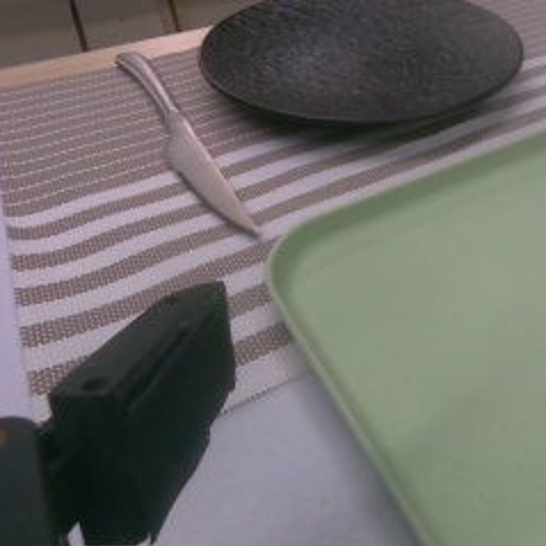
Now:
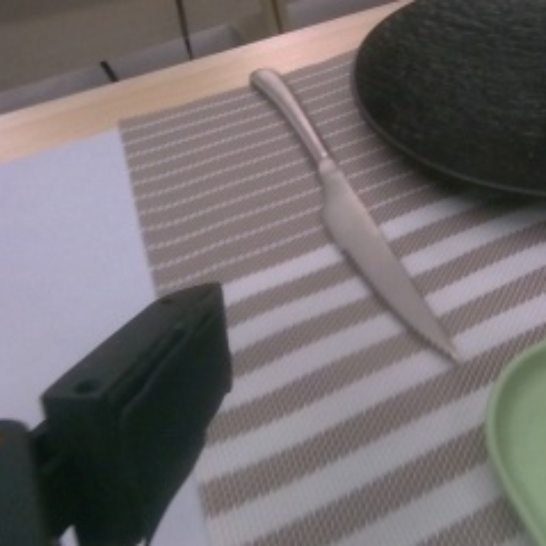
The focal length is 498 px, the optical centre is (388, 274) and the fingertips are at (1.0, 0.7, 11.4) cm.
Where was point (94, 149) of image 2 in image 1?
out of view
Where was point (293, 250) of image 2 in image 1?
[136, 176]
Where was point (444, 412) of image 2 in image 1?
[245, 272]
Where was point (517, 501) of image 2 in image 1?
[290, 322]
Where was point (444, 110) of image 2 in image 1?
[278, 75]
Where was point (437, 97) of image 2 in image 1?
[274, 66]
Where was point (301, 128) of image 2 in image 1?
[156, 93]
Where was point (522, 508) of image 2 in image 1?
[293, 326]
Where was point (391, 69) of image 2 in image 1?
[238, 48]
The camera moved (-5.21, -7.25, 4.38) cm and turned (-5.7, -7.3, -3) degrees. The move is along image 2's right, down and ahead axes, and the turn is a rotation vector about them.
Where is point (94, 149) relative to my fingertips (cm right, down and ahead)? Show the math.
Same point in image 1: out of view, so can't triangulate
Estimated depth ≈ 27.4 cm
Right of the camera ≈ -16.3 cm
Down from the camera ≈ -7.0 cm
From the fingertips = (right, down, depth) − fingertips = (-16.3, -7.0, 27.4) − (1.0, 0.7, 11.4) = (-17.3, -7.7, 16.0) cm
Between the fingers? no
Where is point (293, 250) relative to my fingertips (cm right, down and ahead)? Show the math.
Same point in image 1: (136, 176)
Lens distortion: small
With the camera's turn undone = (136, 176) rotated by (5.7, 7.3, 3) degrees = (213, 119)
Disparity in y = 119 − 250 = -131 px
Pixels from centre = 119 − 274 = -155 px
Depth = (focal length × move down − pixels from centre × move ahead) / disparity = (498 × (-7.25) − (-155) × 4.38) / (-131) = (-3610.5 − (-678.9)) / (-131) = -2931.6 / (-131) = 22.4 cm
Right of the camera = (x − centre x) × depth / focal length = (293 − 388) × 22.4 / 498 = -4.3 cm
Down from the camera = (y − centre y) × depth / focal length = (250 − 274) × 22.4 / 498 = -1.1 cm
From the fingertips = (right, down, depth) − fingertips = (-4.3, -1.1, 22.4) − (1.0, 0.7, 11.4) = (-5.3, -1.8, 11.0) cm
Between the fingers? no
